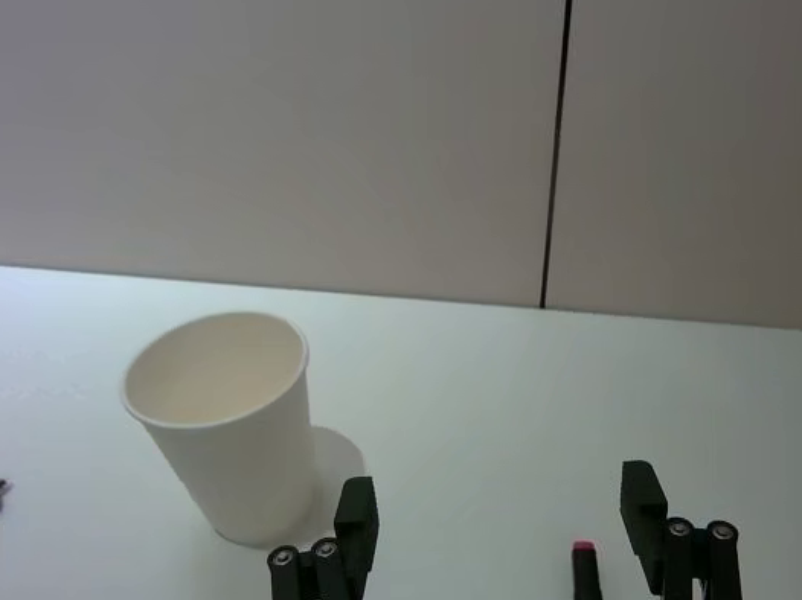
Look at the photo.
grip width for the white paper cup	8.6 cm
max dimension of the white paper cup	12.8 cm
